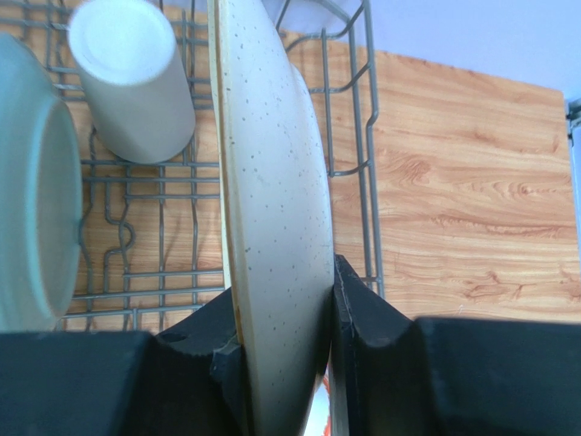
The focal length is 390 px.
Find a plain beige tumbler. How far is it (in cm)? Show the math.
Position in the image: (122, 43)
Opposite edges: (85, 94), (181, 63)
Size in the image = sqrt((181 - 85)^2 + (94 - 63)^2) = 101 px
True size ≈ 6.4 cm
Depth = focal length * true size / size in the image = 390 * 6.4 / 101 = 24.7 cm
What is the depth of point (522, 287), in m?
0.471
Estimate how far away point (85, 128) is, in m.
0.351
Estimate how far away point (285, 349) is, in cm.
8.4
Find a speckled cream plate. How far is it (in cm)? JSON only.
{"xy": [270, 143], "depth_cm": 8.2}
